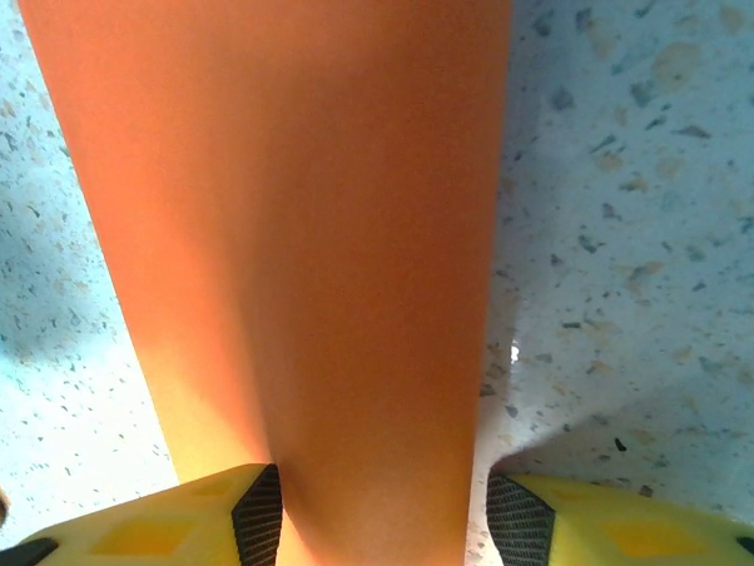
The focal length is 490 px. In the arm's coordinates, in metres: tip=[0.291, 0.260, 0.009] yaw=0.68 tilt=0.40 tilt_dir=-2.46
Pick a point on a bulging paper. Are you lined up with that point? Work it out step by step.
Bulging paper: at (309, 251)
Spot straight below the gripper: (393, 487)
Offset right in the image ≈ -0.013 m
Offset up in the image ≈ 0.046 m
Image right, in the arm's axes = (cos(yaw), sin(yaw)) = (cos(0.68), sin(0.68)) = (0.778, 0.629)
Image up, in the arm's axes = (-sin(yaw), cos(yaw)) = (-0.629, 0.778)
Move = offset right × image right + offset up × image up = -0.013 × (0.778, 0.629) + 0.046 × (-0.629, 0.778) = (-0.039, 0.028) m
New position = tip + move = (0.291, 0.260) + (-0.039, 0.028) = (0.252, 0.288) m
Distance to move = √((-0.039)² + 0.028²) = 0.048 m
Lined up (within 0.02 m)? 0.048 ≥ 0.02, so no
